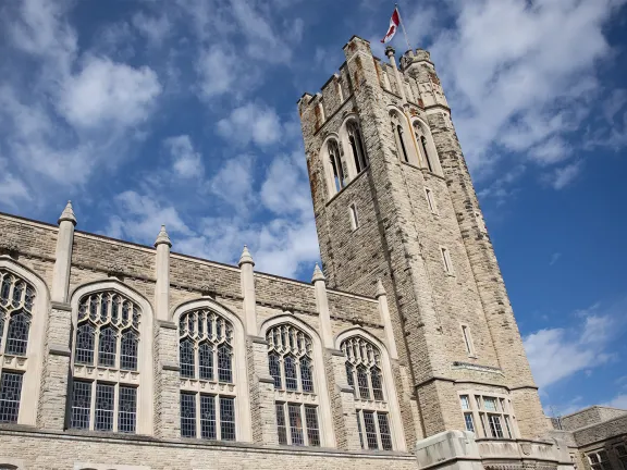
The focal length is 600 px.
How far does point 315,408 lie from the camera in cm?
2508

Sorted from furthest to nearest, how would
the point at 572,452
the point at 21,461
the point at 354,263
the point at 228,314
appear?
the point at 572,452, the point at 354,263, the point at 228,314, the point at 21,461

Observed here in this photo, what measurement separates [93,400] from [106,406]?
19.6 inches

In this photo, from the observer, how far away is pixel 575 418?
5325 centimetres

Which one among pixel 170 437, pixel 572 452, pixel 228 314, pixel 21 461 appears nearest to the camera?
pixel 21 461

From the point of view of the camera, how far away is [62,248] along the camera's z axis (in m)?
20.9

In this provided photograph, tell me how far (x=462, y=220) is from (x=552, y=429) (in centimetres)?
1189

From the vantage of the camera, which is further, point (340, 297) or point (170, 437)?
point (340, 297)

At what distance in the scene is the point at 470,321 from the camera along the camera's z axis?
3089 cm

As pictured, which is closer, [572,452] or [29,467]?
[29,467]

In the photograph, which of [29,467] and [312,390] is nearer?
[29,467]

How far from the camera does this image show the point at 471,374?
2797 centimetres

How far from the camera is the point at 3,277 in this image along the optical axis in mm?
19691

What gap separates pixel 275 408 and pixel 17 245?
37.1 ft

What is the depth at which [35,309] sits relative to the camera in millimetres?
19738

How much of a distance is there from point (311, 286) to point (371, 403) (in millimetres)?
5792

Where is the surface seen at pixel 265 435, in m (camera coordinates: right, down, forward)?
(-1.77, 7.32, 21.95)

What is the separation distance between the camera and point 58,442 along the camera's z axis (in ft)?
57.5

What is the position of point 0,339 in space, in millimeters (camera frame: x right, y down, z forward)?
(-9976, 3352, 18728)

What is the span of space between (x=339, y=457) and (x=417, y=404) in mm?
5192

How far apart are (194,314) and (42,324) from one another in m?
5.83

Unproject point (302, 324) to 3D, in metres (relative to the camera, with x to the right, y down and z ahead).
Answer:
(-0.50, 3.92, 26.41)

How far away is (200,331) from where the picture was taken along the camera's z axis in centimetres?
2331
